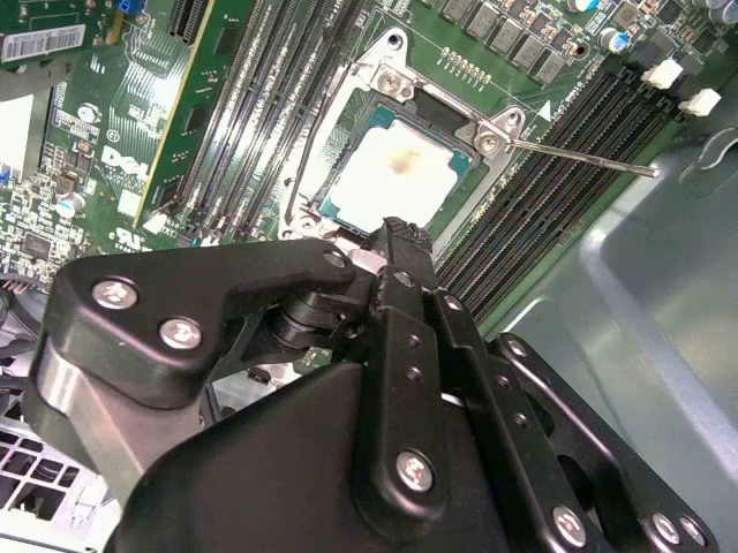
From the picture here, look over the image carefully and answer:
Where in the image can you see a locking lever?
[575, 156]

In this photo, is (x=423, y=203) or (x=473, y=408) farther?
(x=423, y=203)

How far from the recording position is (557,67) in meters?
0.165

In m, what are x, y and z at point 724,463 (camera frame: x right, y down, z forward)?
(0.099, 0.053, 0.126)

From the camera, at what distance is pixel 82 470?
241 millimetres

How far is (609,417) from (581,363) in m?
0.027

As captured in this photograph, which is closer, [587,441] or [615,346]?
[587,441]

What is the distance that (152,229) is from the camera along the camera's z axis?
0.618 ft

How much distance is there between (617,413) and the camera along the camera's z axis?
0.161 meters

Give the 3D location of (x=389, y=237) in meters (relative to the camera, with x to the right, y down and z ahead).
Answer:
(0.007, -0.012, 0.146)

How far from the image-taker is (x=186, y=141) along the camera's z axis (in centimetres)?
16.9

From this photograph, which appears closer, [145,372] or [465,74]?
[145,372]

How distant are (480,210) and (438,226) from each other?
2.0cm

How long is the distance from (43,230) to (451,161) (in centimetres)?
19.0

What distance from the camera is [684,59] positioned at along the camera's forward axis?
0.537 feet

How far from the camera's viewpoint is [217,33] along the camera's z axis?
0.473 feet

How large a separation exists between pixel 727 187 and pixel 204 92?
0.190 meters

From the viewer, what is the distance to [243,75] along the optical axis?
0.171m
